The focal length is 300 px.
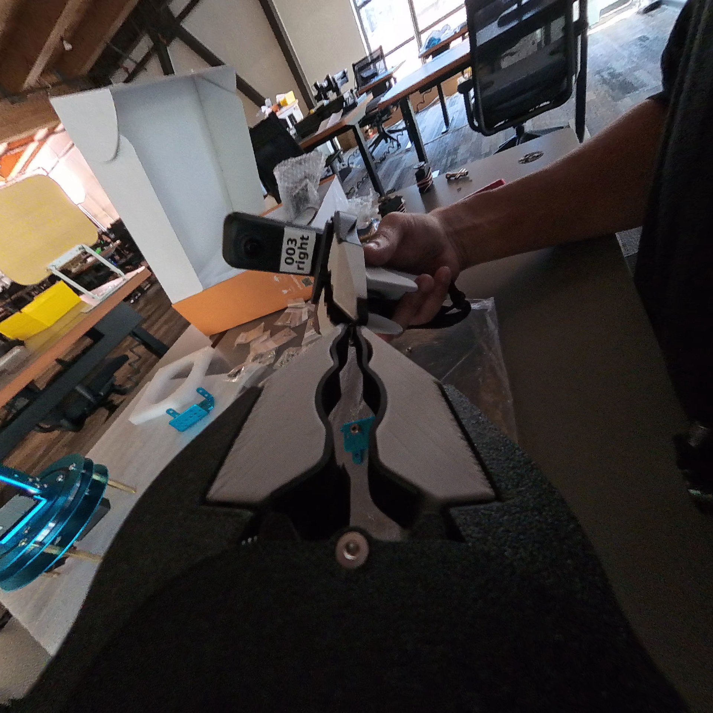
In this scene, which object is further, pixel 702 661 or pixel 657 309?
pixel 657 309

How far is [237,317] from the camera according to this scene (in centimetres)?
54.7

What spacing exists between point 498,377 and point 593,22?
18.636 feet

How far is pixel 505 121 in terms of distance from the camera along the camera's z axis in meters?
1.789

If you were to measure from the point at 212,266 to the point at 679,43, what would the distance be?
0.687 metres

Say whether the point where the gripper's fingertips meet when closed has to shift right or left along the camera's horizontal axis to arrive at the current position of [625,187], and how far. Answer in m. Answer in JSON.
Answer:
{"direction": "right", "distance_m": 0.235}

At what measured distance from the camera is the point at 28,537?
0.878ft

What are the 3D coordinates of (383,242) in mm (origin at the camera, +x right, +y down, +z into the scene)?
(19, -82, 216)

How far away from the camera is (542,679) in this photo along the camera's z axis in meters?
0.039

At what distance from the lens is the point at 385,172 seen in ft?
11.090

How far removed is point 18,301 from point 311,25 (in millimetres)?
5862

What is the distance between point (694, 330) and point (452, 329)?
17.2 centimetres

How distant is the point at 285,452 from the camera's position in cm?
7.3

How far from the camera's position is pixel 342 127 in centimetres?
215.0

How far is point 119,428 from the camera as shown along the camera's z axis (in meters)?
0.492

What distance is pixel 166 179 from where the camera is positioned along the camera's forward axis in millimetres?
508

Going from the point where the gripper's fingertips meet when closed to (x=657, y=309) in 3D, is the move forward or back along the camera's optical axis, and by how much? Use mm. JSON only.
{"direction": "forward", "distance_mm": 65}

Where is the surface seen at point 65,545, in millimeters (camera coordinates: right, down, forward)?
(-274, 178, 281)

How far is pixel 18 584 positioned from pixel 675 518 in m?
0.499

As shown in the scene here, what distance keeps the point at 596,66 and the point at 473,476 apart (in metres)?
4.346

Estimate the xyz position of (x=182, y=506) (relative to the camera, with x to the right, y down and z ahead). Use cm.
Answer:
(-3.6, 3.1, 6.2)

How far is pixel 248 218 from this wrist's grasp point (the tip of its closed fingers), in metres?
0.160

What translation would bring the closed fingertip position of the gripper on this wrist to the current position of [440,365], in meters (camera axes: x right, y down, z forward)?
(0.081, 0.023, 0.136)

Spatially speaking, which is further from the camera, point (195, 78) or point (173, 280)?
point (195, 78)

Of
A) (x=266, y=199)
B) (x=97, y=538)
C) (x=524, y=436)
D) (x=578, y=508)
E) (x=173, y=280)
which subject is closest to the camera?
(x=578, y=508)

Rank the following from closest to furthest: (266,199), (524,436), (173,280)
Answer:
(524,436) < (173,280) < (266,199)

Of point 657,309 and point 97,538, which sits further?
point 97,538
